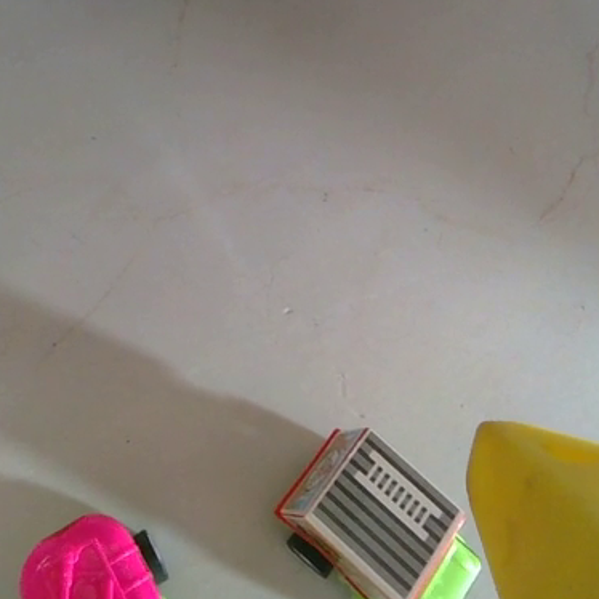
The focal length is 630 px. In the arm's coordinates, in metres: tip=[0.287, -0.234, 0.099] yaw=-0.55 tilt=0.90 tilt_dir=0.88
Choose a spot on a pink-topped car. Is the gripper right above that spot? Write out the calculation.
Pink-topped car: at (90, 566)
Spot straight below the gripper: (171, 485)
Gap right in the image ≈ -0.020 m
Gap up in the image ≈ -0.017 m
Image right, in the arm's axes = (cos(yaw), sin(yaw)) = (cos(-0.55), sin(-0.55)) = (0.853, -0.523)
Image up, in the arm's axes = (-sin(yaw), cos(yaw)) = (0.523, 0.853)
Move = gap right · image right + gap up · image up = -0.020 · (0.853, -0.523) + (-0.017) · (0.523, 0.853) = (-0.026, -0.004) m
Goal = tip + move = (0.287, -0.234) + (-0.026, -0.004) = (0.261, -0.238) m
Distance to move = √((-0.026)² + (-0.004)²) = 0.026 m
Lined up (within 0.02 m)? 0.026 ≥ 0.02, so no
